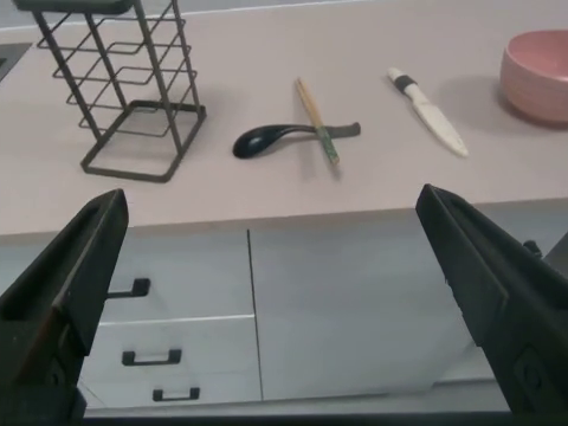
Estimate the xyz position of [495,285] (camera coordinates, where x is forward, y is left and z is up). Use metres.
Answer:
(0.092, -0.048, -0.017)

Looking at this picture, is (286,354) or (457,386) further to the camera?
(457,386)

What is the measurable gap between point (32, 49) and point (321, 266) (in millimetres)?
646

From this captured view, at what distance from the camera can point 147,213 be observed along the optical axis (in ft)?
1.30

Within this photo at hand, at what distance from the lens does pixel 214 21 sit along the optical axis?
0.76 meters

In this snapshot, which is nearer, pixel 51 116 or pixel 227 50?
pixel 51 116

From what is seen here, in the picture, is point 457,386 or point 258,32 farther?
point 457,386

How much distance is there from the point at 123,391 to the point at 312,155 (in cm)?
67.7

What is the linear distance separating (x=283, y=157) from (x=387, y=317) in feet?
1.09

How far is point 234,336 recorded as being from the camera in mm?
634

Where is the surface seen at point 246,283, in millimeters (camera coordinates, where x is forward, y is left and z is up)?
(508, 50, -92)

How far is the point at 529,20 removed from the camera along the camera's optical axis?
823mm

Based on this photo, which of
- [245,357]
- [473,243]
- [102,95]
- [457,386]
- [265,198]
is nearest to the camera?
[473,243]

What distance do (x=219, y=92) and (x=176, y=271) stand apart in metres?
0.27

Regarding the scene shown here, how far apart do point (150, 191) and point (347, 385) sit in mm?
704

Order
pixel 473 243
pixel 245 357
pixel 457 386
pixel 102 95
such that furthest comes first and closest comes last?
pixel 457 386 → pixel 245 357 → pixel 102 95 → pixel 473 243

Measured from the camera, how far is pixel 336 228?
17.31 inches

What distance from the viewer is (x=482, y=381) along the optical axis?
3.481 feet

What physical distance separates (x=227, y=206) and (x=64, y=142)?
0.25 m

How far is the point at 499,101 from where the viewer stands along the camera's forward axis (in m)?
0.58

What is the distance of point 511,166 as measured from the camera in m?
0.47

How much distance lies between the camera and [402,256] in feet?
1.64

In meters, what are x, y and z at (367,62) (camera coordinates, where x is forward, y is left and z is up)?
(0.653, -0.135, 0.249)
